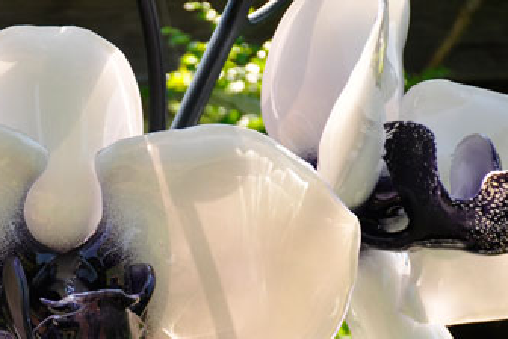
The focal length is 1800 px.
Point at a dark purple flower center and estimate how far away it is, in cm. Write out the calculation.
Position in the image: (76, 307)
Edge pixels: (3, 288), (142, 324)
Apparent size = √((142 - 3)² + (324 - 288)²) = 144 px
True size ≈ 9.8 cm
Distance from the camera = focal length · true size / apparent size = 1800 · 9.8 / 144 = 122.5 cm
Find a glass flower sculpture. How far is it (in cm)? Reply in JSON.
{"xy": [58, 286], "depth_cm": 126.4}
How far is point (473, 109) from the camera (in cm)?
152.4
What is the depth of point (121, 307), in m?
1.196
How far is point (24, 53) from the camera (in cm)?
130.6
